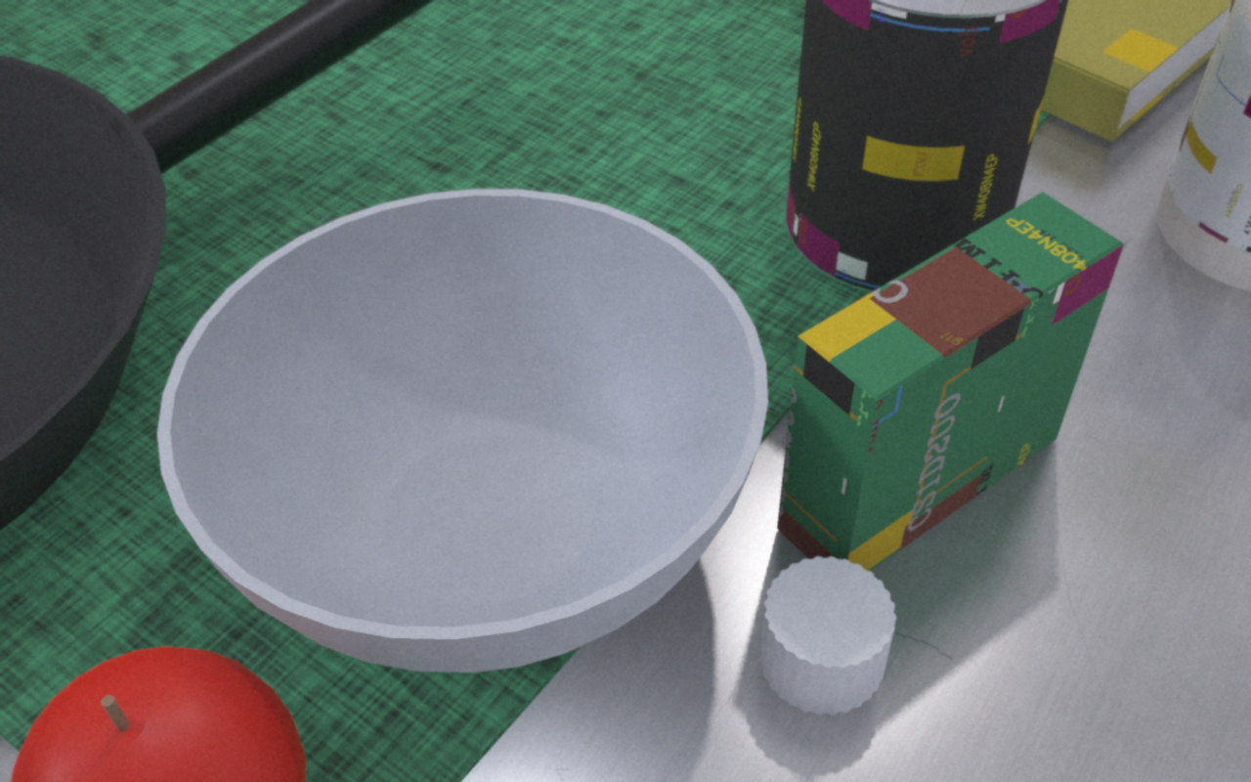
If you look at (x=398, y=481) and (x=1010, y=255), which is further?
(x=398, y=481)

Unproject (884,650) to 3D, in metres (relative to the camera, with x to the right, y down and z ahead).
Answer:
(0.063, 0.063, 0.315)

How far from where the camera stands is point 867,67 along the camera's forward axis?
0.36 metres

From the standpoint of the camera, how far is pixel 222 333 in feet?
1.12

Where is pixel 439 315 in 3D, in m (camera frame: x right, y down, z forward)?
(-0.055, -0.022, 0.384)

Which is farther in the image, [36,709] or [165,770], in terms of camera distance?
[36,709]

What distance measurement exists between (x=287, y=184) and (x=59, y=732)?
25.1cm

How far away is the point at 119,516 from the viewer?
14.53 inches

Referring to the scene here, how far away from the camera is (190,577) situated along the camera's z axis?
1.163ft

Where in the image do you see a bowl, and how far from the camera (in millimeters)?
(464, 426), 383 millimeters

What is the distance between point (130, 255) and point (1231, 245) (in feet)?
1.16

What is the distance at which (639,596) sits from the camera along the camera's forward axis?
0.937ft

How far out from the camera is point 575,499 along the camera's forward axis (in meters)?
0.36

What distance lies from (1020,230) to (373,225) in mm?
175

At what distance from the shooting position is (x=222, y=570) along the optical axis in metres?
0.29

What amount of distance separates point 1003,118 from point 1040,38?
0.03 metres

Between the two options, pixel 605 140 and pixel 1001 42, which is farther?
pixel 605 140

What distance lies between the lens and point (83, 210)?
0.44m
